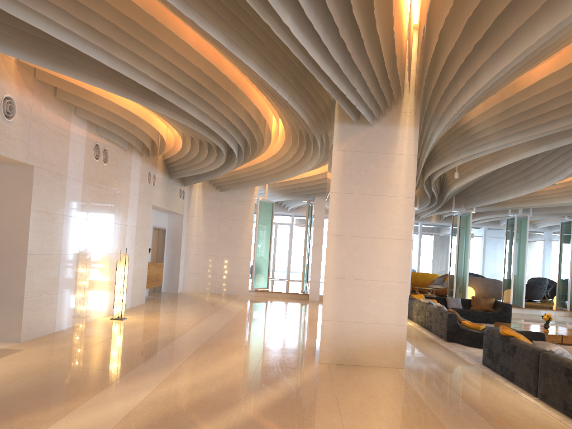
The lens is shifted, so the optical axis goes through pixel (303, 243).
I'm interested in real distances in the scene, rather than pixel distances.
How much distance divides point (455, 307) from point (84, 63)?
11.1m

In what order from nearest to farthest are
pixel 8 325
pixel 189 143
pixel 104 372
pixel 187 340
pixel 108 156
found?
pixel 104 372 → pixel 8 325 → pixel 187 340 → pixel 108 156 → pixel 189 143

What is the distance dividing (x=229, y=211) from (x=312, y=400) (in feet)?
40.6

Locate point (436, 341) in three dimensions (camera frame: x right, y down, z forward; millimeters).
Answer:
(2661, 1965, 9883)

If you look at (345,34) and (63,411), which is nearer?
(63,411)

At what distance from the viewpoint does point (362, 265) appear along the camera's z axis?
7.25 meters

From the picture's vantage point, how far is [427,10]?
4688 mm

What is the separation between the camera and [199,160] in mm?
12300

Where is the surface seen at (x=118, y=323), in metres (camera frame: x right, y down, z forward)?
(-3.54, 1.55, 9.51)

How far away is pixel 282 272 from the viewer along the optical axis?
24497 mm

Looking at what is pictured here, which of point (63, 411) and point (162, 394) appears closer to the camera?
point (63, 411)

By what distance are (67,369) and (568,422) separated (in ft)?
18.5

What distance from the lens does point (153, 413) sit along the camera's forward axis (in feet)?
15.2

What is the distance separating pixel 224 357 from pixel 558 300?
49.0 ft

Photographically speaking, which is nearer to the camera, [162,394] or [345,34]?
[345,34]

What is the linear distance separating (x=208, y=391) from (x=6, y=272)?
3.96m

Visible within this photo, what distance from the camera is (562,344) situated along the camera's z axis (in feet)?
34.3

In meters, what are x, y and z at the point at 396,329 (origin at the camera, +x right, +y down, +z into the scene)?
(1.36, 1.26, 7.23)

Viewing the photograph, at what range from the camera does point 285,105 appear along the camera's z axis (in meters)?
7.13

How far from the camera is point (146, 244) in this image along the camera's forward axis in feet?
42.0

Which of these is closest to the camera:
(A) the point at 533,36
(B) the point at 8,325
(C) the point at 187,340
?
(A) the point at 533,36

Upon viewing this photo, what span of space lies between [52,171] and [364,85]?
5.04 meters

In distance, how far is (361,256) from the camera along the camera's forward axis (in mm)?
7248
